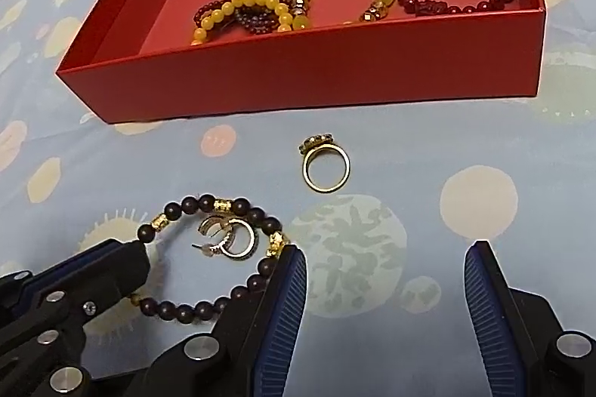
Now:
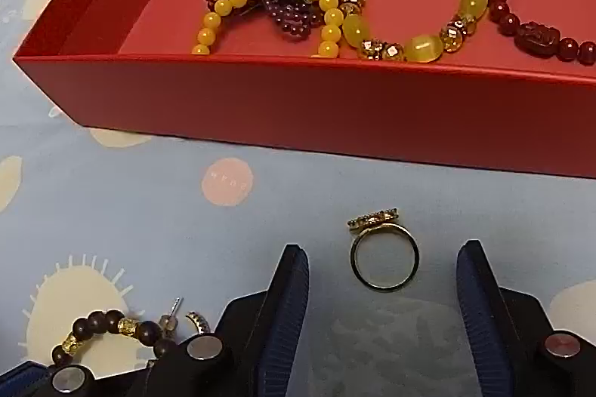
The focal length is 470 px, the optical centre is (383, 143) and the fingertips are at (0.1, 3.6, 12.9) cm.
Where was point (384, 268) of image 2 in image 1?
[326, 177]
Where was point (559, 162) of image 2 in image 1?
[445, 89]
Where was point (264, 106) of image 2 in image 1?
[236, 77]
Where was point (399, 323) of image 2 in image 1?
[338, 212]
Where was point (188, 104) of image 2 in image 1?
[189, 90]
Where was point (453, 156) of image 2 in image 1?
[373, 97]
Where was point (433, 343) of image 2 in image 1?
[362, 221]
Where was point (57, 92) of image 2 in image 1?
[90, 97]
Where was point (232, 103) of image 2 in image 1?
[215, 79]
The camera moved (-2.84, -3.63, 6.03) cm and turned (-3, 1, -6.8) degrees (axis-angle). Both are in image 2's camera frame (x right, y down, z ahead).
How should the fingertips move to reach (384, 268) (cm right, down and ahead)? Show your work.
In image 1: (326, 177)
Lens distortion: small
Without the rotation = (326, 177) rotated by (3, -1, 6.8) degrees = (316, 145)
Parallax in y = 145 - 268 = -123 px
Pixels from centre = 145 - 143 = 2 px
Depth = (focal length * move down - pixels from centre * move ahead) / parallax = (470 * (-3.63) - 2 * 6.03) / (-123) = (-1706.1 - 12.06) / (-123) = -1718.16 / (-123) = 14.0 cm
Right of the camera = (x - centre x) * depth / focal length = (384 - 383) * 14.0 / 470 = 0.0 cm
Down from the camera = (y - centre y) * depth / focal length = (268 - 143) * 14.0 / 470 = 3.7 cm
From the fingertips = (right, down, depth) - fingertips = (0.0, 3.7, 14.0) - (0.1, 3.6, 12.9) = (-0.1, 0.1, 1.1) cm
If I closed now, would that point be between the fingertips? maybe
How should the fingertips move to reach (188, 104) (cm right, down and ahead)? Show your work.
In image 1: (189, 90)
Lens distortion: too large to triangulate
Estimated depth ~ 14.3 cm
Right of the camera ~ -6.4 cm
Down from the camera ~ -1.3 cm
From the fingertips = (right, down, depth) - fingertips = (-6.4, -1.3, 14.3) - (0.1, 3.6, 12.9) = (-6.5, -4.9, 1.4) cm
If I closed now, would that point be between the fingertips? no
